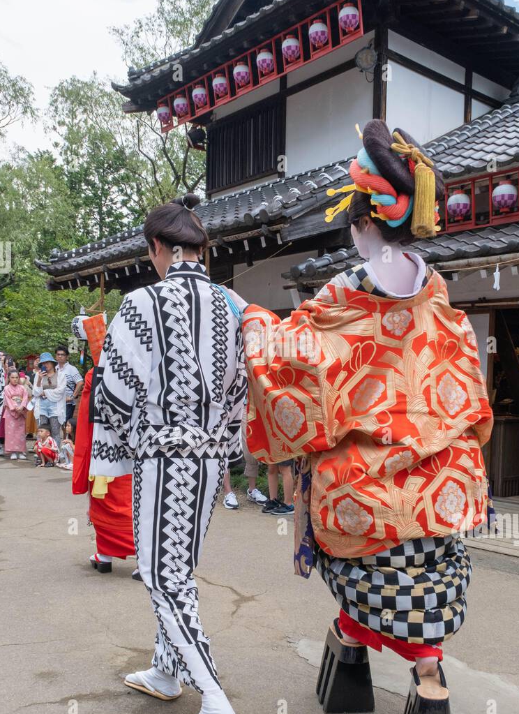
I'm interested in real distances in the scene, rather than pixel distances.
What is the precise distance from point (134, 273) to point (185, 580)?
9.99 meters

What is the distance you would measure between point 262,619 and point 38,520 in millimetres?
3818

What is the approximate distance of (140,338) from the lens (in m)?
2.64

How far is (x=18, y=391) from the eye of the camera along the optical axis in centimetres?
1260

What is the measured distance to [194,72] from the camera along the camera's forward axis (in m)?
11.3

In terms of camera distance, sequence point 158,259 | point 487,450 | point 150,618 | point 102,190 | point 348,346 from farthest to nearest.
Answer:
point 102,190 > point 487,450 > point 150,618 > point 158,259 > point 348,346

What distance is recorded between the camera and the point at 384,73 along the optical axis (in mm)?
9013

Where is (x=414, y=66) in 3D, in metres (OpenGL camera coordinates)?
(2.14, 4.00, -9.52)

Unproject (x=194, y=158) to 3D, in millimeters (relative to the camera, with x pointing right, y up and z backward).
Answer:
(-1936, 5903, -20760)

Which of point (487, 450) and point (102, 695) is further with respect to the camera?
point (487, 450)

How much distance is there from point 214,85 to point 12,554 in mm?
8142

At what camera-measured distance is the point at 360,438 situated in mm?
2436

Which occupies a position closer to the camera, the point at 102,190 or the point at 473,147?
the point at 473,147

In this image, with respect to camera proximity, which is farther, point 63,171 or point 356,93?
point 63,171

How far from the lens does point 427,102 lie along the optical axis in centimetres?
984

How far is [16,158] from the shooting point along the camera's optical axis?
68.6 feet

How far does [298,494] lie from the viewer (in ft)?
8.84

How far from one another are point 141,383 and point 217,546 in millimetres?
3582

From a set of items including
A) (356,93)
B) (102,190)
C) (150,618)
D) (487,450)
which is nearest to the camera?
(150,618)

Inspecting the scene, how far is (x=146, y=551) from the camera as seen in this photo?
8.69ft

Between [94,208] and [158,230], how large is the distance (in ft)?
70.2

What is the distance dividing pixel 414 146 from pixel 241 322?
36.8 inches

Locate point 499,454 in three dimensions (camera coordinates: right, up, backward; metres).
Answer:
(2.83, -1.14, -7.97)
